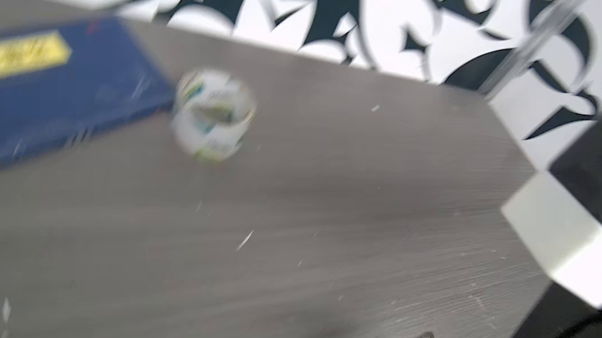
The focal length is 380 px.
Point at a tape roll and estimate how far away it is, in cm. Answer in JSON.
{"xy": [215, 100], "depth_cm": 46.2}
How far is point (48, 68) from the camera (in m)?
0.38
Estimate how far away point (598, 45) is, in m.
0.78
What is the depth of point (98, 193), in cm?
34.6
